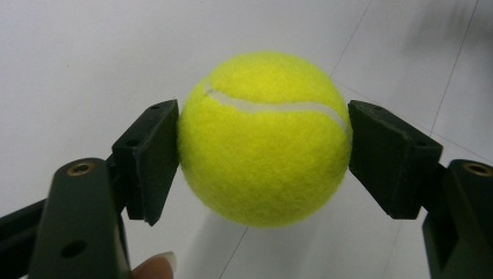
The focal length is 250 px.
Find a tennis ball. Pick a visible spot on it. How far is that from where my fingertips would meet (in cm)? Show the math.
Where the fingertips would meet: pixel (257, 128), depth ~ 10.8 cm
Tennis ball: pixel (265, 131), depth ~ 6.4 cm
Ahead = object depth - fingertip depth = 6.4 - 10.8 = -4.4 cm
Right of the fingertips ~ 0.0 cm
Down from the fingertips ~ 0.3 cm
Total distance = sqrt(ahead**2 + right**2 + down**2) = sqrt((-4.4)**2 + 0.0**2 + 0.3**2) = 4.4 cm
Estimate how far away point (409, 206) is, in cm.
7.7
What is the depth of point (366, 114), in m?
0.087
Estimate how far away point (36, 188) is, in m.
0.166
